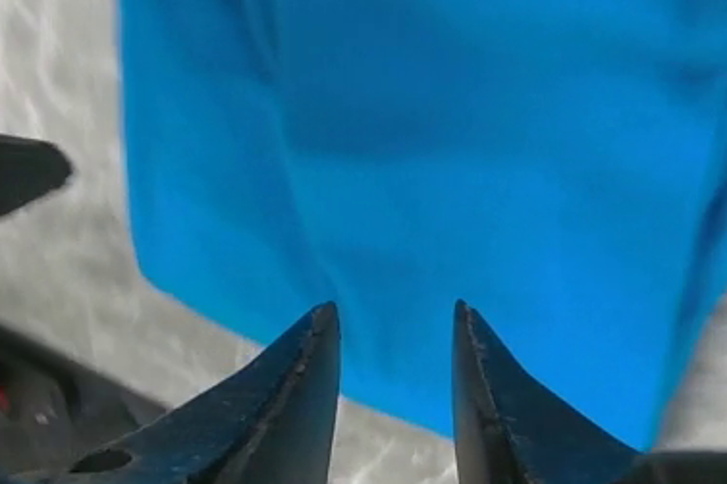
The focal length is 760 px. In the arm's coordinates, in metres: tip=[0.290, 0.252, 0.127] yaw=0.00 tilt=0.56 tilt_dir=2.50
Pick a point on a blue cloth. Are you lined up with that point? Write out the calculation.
Blue cloth: at (513, 87)
Where the gripper would land: (542, 147)
Error right in the image ≈ -0.010 m
Error up in the image ≈ 0.016 m
Image right, in the arm's axes = (cos(yaw), sin(yaw)) = (cos(0.00), sin(0.00)) = (1.000, 0.000)
Image up, in the arm's axes = (-sin(yaw), cos(yaw)) = (0.000, 1.000)
Move = error right × image right + error up × image up = -0.010 × (1.000, 0.000) + 0.016 × (0.000, 1.000) = (-0.010, 0.016) m
Goal = tip + move = (0.290, 0.252) + (-0.010, 0.016) = (0.280, 0.268) m
Distance to move = √((-0.010)² + 0.016²) = 0.019 m
Lined up (within 0.02 m)? 0.019 < 0.02, so yes
